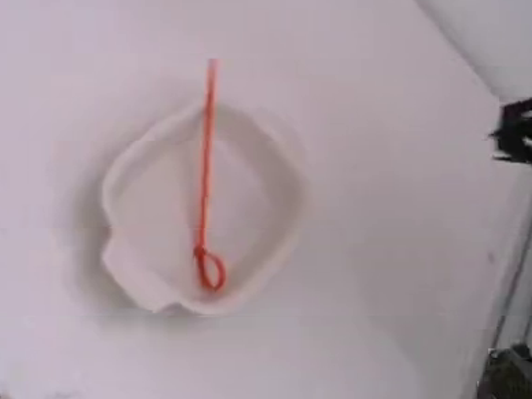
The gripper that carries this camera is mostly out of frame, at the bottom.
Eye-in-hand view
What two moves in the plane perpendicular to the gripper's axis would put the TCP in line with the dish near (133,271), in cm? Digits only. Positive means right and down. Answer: (-7.1, 13.7)
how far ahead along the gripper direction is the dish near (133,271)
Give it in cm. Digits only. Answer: 23.2
